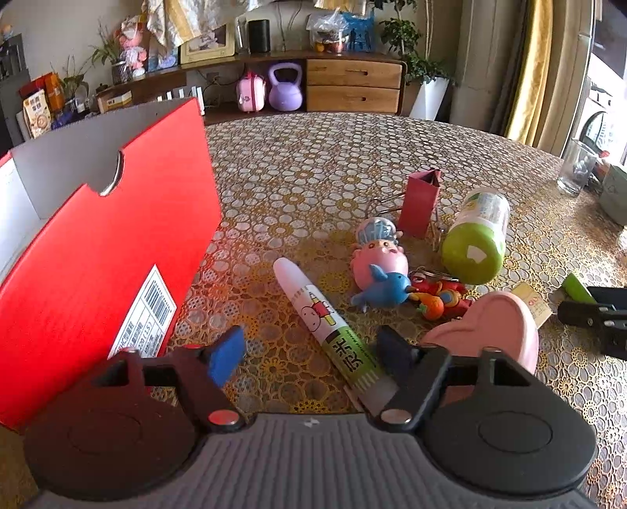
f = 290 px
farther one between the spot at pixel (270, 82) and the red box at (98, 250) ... The spot at pixel (270, 82)
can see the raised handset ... N
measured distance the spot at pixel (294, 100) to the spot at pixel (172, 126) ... 1384 millimetres
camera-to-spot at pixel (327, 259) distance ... 206 millimetres
